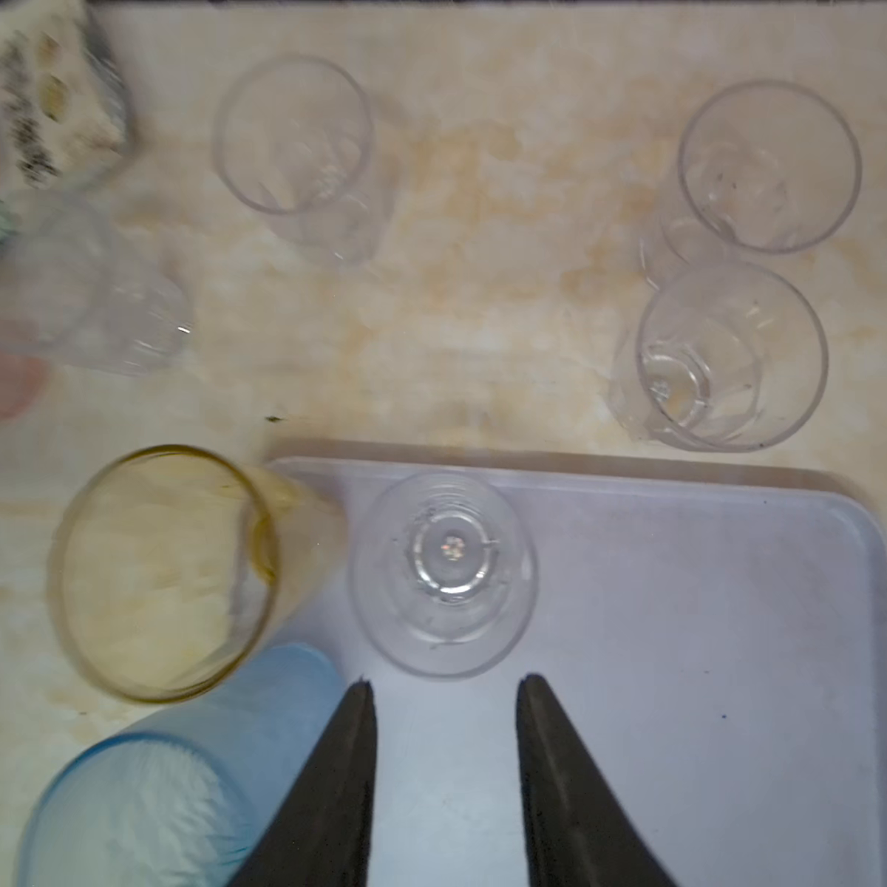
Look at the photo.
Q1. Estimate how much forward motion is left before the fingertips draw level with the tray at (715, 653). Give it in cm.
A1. approx. 13.6 centimeters

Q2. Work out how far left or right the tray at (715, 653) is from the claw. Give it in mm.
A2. 158 millimeters right

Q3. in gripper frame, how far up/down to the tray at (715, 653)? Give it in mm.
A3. 153 millimeters down

